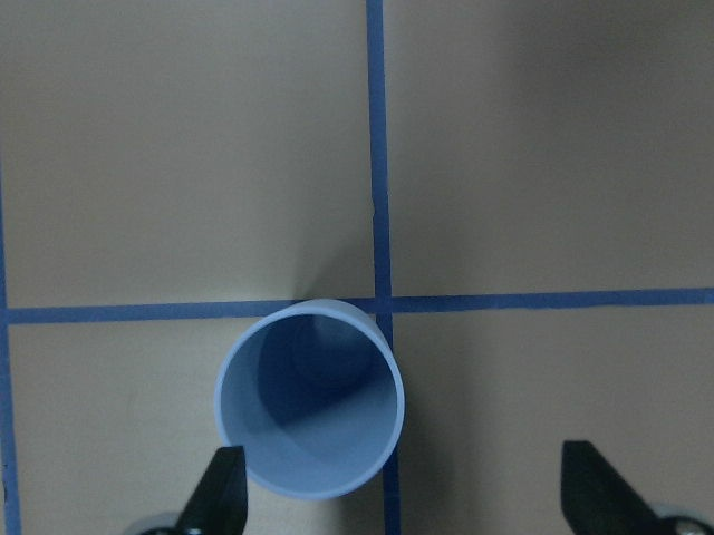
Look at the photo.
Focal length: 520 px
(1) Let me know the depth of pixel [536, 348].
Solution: approximately 296 millimeters
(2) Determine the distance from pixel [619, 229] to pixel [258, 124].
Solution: approximately 212 millimeters
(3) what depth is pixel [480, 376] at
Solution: approximately 297 millimeters
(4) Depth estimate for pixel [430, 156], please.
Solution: approximately 292 millimeters
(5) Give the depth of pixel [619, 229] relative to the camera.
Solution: approximately 291 millimeters
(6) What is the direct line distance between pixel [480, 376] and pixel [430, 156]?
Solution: approximately 129 millimeters
